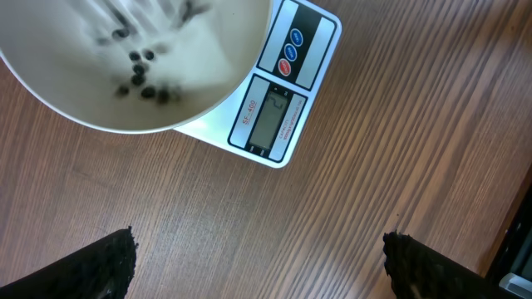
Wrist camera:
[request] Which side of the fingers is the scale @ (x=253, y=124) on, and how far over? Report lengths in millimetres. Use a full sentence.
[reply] Laterally, the scale @ (x=253, y=124) lies away from the gripper tips by 12 mm to the left.
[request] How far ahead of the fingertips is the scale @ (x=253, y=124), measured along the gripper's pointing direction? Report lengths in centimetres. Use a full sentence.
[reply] Moving straight along its axis, the tool tip reaches the level of the scale @ (x=253, y=124) after 16 cm.
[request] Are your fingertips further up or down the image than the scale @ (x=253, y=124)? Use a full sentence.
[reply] In the image, the fingertips appear further down.
